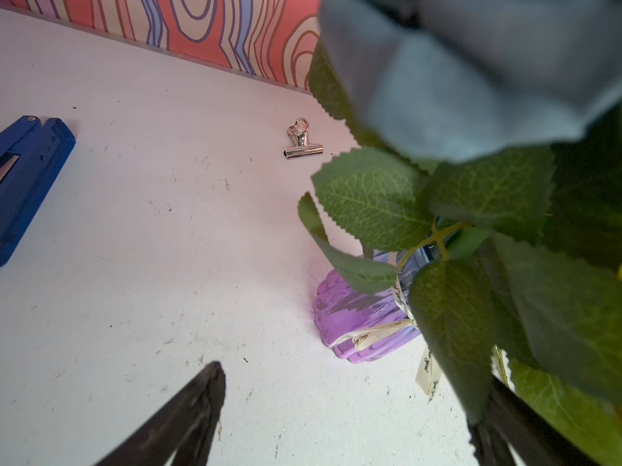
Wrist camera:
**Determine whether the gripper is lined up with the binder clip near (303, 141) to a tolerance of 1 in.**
no

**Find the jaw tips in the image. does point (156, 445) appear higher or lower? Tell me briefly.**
In the image, point (156, 445) appears lower than the jaw tips.

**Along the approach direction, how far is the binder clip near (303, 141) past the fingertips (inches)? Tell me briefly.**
14.7 in forward.

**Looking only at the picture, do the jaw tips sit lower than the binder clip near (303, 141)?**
Yes.

